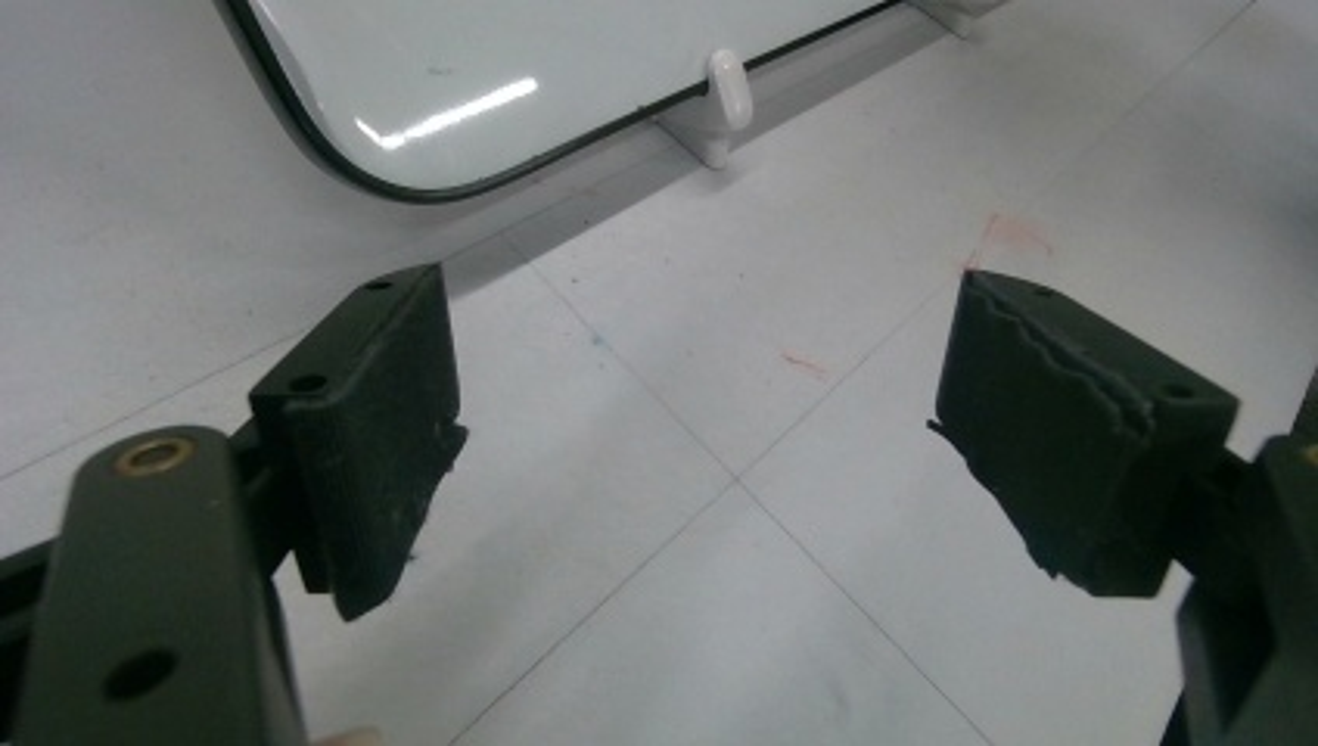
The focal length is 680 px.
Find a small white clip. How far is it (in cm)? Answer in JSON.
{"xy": [707, 116], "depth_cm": 20.3}
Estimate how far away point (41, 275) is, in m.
0.148
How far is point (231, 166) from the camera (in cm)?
17.6
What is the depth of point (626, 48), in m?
0.175
